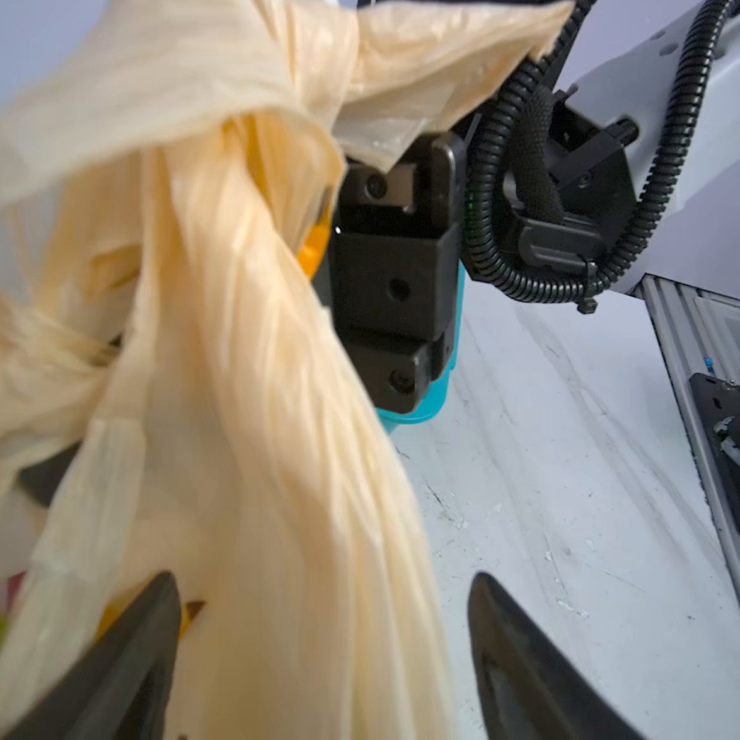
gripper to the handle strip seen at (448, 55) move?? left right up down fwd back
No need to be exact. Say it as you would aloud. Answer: Right: three centimetres, up: ten centimetres, forward: four centimetres
